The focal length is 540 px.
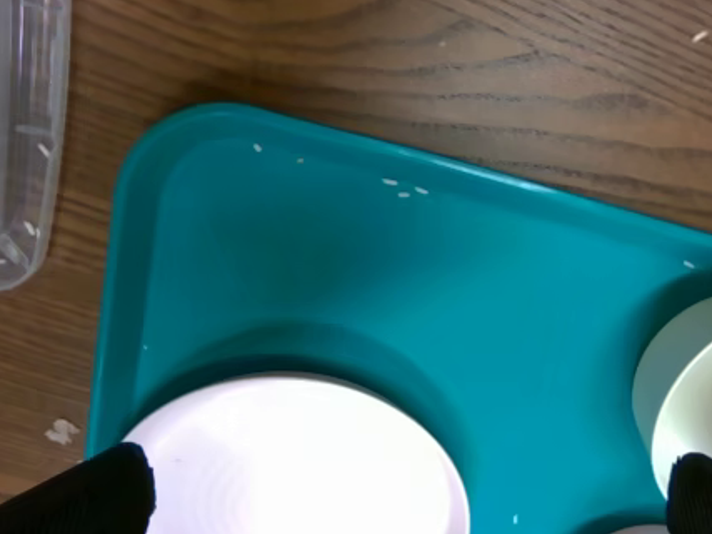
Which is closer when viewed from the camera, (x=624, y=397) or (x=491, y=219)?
(x=491, y=219)

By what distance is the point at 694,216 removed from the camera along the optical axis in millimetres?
240

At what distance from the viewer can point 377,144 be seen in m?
0.226

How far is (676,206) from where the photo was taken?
9.42 inches

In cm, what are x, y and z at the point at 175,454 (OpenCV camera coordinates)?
(-9.0, 9.5, 28.0)

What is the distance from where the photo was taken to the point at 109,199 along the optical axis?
24.7 cm

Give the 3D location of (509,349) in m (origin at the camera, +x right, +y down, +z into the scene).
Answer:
(0.077, 0.041, 0.262)

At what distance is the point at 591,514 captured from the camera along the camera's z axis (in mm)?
294

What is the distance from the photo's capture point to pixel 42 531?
7.2 centimetres

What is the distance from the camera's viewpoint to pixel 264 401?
10.57 inches

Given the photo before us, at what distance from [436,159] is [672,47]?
11.2 cm

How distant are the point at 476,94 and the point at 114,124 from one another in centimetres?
15.2

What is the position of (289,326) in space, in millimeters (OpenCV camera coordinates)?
(-31, 28, 261)

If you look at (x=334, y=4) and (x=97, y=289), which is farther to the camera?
(x=97, y=289)

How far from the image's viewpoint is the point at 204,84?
23.1 cm

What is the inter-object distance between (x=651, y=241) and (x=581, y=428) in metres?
0.106

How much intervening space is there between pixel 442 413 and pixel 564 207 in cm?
12.0

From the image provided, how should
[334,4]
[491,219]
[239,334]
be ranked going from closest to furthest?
[334,4], [491,219], [239,334]

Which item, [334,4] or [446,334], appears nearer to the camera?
[334,4]

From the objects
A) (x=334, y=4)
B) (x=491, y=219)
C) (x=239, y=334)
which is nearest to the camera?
(x=334, y=4)

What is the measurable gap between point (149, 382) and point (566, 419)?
0.695 feet

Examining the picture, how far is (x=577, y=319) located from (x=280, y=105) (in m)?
0.170

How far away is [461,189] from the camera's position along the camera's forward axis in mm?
236
